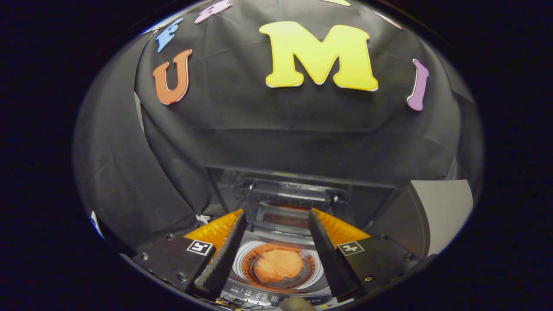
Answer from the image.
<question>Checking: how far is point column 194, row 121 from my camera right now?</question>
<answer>0.52 metres</answer>
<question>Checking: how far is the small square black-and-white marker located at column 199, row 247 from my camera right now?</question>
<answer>0.06 metres</answer>
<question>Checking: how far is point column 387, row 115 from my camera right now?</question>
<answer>0.37 metres</answer>
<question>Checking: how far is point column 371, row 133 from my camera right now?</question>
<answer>0.43 metres</answer>
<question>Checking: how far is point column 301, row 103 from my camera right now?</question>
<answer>0.42 metres</answer>
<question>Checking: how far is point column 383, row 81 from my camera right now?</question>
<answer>0.30 metres</answer>
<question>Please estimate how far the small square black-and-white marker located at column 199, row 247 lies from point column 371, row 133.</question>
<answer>0.57 metres</answer>
